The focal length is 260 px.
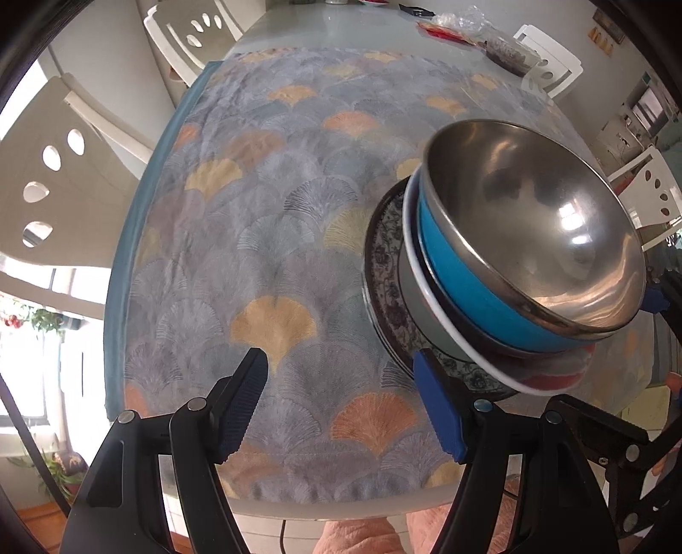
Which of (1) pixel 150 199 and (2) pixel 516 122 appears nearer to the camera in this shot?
(1) pixel 150 199

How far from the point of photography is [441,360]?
0.155m

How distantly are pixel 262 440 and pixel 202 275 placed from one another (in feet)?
0.412

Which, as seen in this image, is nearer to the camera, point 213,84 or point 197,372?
point 197,372

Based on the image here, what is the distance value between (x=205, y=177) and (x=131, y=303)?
0.419 ft

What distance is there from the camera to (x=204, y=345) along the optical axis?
0.534 ft

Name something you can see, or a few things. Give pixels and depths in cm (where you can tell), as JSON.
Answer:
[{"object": "blue bowl", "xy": [460, 277], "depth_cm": 8.2}, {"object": "steel bowl", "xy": [550, 222], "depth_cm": 11.2}, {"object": "fan-patterned cloth", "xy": [277, 212], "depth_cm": 19.6}, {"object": "dark bag", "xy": [507, 51]}, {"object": "dark floral plate", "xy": [383, 272], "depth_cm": 16.6}]

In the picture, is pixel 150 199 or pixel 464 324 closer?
pixel 464 324

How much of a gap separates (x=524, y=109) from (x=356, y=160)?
0.370 m

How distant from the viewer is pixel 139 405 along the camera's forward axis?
0.141m

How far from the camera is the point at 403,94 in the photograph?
10.24 inches

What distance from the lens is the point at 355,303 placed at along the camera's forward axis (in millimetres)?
177

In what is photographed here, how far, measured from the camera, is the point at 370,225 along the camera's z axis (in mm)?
170

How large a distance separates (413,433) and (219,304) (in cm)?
16.3

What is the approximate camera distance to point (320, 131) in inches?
8.92

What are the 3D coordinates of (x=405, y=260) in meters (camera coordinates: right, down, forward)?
(0.045, -0.016, 0.172)

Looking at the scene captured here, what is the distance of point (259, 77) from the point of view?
0.260 m

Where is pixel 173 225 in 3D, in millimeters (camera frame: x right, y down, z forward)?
(-140, -50, 188)
